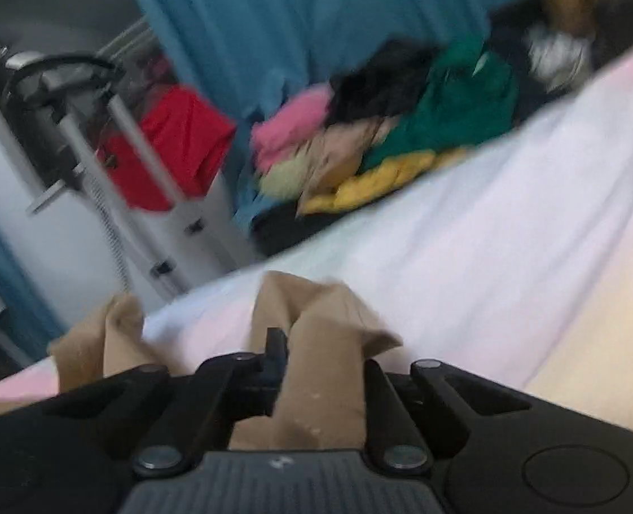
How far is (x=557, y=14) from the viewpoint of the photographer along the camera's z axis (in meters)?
0.974

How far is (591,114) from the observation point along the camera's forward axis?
0.244 meters

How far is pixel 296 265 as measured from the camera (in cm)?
31.2

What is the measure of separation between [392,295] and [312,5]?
1196 millimetres

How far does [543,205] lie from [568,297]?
7.2cm

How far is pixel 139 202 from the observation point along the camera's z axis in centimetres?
103.7

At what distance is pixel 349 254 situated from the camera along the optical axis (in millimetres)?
281

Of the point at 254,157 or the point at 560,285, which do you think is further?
the point at 254,157

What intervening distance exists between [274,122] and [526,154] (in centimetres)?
89.3

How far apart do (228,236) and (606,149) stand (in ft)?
3.423

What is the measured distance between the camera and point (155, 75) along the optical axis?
126.8cm

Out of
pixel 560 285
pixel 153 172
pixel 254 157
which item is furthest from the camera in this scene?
pixel 254 157

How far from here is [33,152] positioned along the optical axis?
1.368 meters

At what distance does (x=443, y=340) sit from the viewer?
185 mm

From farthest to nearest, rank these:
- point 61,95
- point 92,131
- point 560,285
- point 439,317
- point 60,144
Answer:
point 60,144 → point 92,131 → point 61,95 → point 439,317 → point 560,285

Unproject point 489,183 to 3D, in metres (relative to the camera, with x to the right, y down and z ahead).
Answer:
(0.114, -0.047, 0.254)

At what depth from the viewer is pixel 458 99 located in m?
0.793

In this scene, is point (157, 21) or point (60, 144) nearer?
point (157, 21)

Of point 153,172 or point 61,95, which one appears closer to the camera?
point 61,95

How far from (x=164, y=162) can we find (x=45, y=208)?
776 millimetres

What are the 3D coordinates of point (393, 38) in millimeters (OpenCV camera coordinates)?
(248, -667, 1154)

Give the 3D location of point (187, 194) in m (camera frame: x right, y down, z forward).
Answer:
(-0.327, -0.158, 1.026)

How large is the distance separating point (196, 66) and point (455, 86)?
753mm
